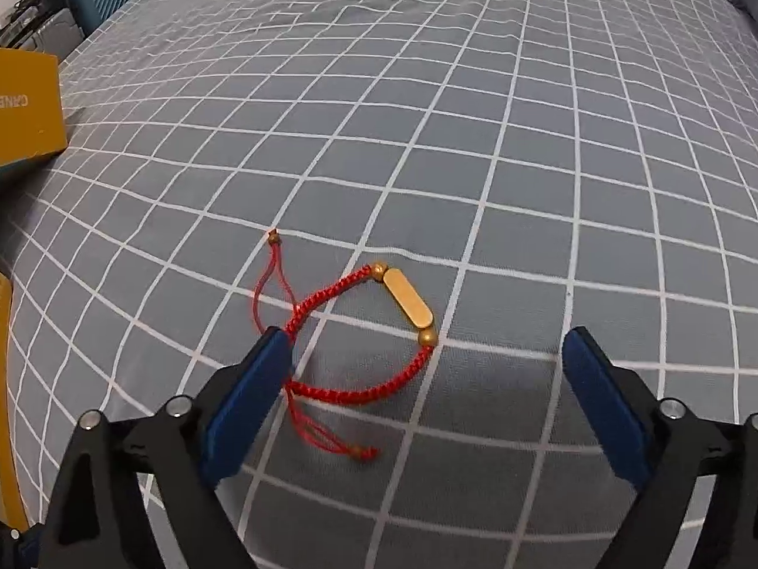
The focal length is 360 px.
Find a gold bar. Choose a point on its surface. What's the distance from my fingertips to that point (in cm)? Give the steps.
Where the fingertips would meet: at (434, 334), depth ≈ 12.9 cm
Gold bar: at (406, 296), depth ≈ 14.5 cm
Forward = object depth - fingertip depth = 14.5 - 12.9 = 1.6 cm
Right of the fingertips ≈ -1.1 cm
Down from the fingertips ≈ -1.2 cm
Total distance = √(forward² + right² + down²) = √(1.6² + (-1.1)² + (-1.2)²) = 2.3 cm
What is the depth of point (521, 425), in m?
0.120
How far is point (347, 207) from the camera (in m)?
0.182
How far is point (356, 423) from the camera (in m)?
0.121
